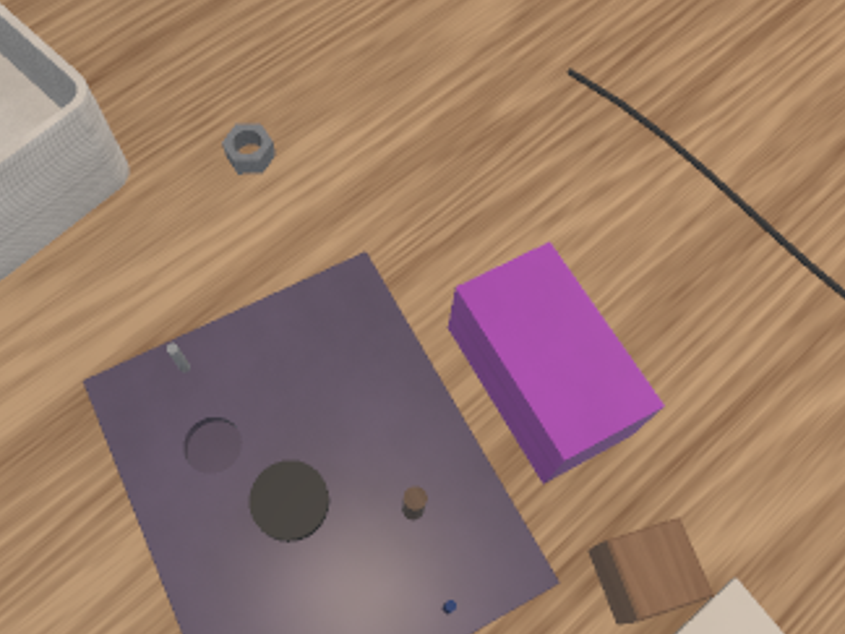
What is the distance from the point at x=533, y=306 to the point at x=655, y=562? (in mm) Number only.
126
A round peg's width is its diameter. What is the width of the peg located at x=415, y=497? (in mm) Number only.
11
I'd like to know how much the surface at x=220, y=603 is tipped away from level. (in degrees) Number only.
0
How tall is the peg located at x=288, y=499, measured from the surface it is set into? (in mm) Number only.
8
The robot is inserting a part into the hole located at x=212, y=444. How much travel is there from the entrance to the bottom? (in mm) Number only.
8
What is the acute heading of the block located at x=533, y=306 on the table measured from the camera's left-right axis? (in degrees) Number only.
61
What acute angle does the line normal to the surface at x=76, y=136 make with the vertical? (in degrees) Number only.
90
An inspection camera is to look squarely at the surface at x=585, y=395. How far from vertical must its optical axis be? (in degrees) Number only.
0
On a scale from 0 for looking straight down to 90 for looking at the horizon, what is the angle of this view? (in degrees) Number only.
25
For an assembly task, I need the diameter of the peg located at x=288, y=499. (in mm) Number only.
37
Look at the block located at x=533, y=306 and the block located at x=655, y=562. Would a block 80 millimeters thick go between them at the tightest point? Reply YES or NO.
NO
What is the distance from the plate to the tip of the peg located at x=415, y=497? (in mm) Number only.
27
